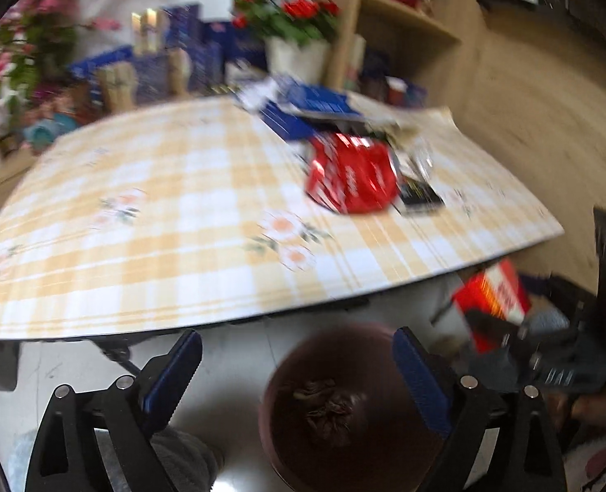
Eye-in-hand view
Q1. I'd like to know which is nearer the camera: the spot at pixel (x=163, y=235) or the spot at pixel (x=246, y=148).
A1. The spot at pixel (x=163, y=235)

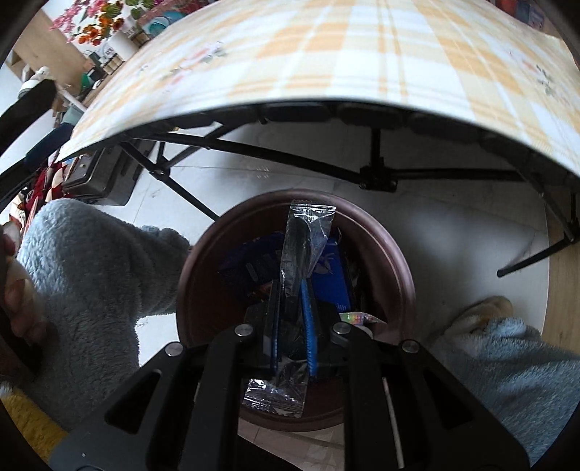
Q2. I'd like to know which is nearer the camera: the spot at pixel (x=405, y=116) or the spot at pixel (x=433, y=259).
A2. The spot at pixel (x=405, y=116)

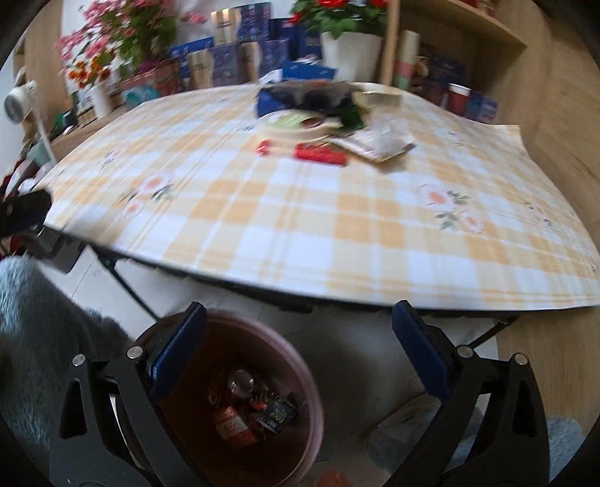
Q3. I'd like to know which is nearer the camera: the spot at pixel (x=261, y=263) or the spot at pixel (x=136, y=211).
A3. The spot at pixel (x=261, y=263)

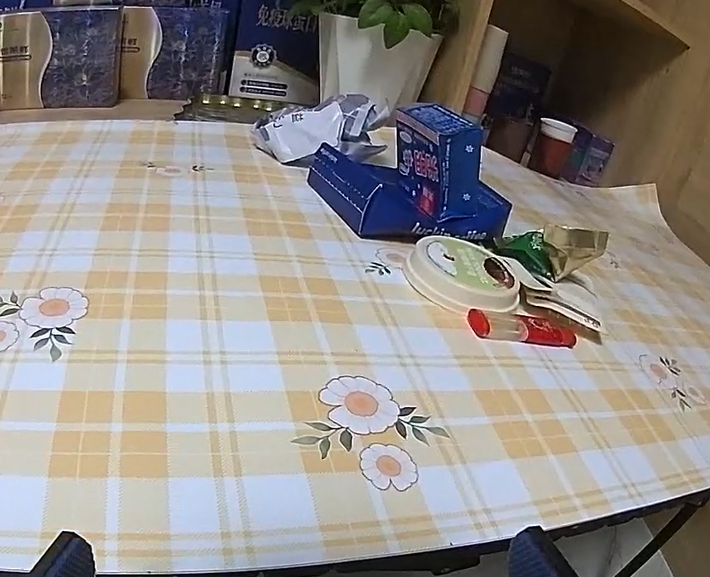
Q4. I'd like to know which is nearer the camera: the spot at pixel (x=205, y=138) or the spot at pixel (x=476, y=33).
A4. The spot at pixel (x=205, y=138)

